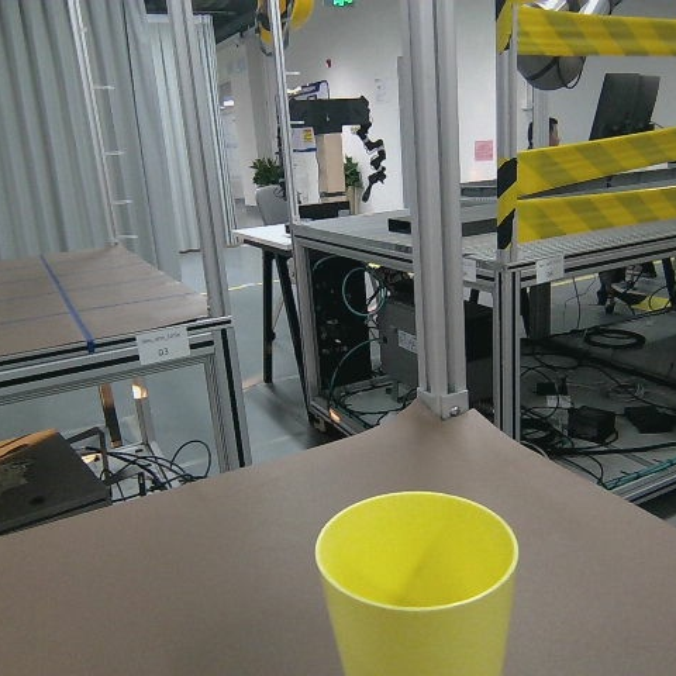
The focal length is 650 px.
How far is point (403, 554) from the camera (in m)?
0.294
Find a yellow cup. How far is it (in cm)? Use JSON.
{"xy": [416, 566], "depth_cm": 29.5}
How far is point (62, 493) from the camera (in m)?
1.495
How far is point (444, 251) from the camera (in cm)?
56.1
